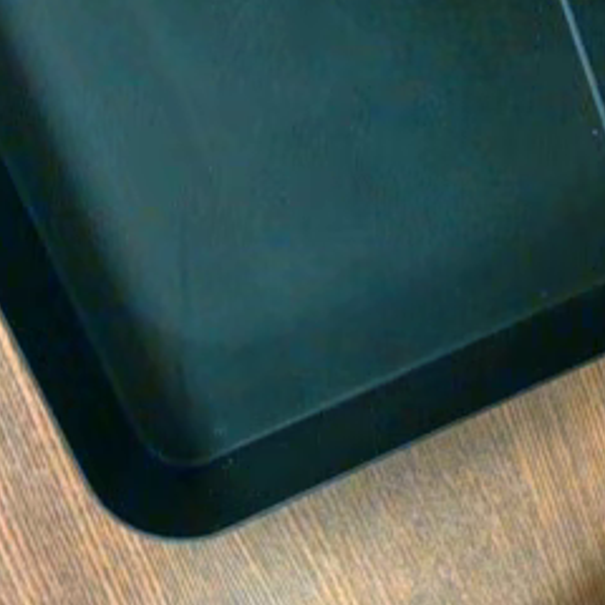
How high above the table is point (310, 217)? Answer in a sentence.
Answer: Point (310, 217) is 0.0 centimeters above the table.
